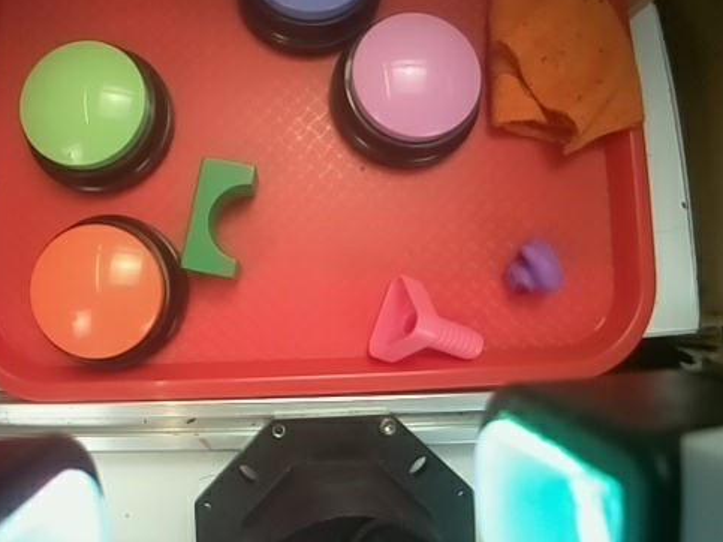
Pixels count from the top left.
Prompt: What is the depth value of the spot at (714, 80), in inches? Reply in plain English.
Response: In this image, the depth of the spot at (714, 80) is roughly 12.6 inches.

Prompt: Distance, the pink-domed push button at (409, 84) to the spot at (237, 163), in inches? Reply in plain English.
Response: The distance of the pink-domed push button at (409, 84) from the spot at (237, 163) is about 4.2 inches.

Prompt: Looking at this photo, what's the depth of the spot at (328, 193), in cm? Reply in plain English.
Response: The distance from the camera to the spot at (328, 193) is 29.7 centimetres.

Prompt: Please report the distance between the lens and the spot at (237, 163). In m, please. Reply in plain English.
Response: The spot at (237, 163) appears at a camera distance of 0.291 metres.

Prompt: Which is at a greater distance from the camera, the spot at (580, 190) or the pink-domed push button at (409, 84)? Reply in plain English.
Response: Depth comparison of the spot at (580, 190) and the pink-domed push button at (409, 84): the farther is the spot at (580, 190).

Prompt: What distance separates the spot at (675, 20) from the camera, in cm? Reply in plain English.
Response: The distance between the lens and the spot at (675, 20) is 33.7 centimetres.

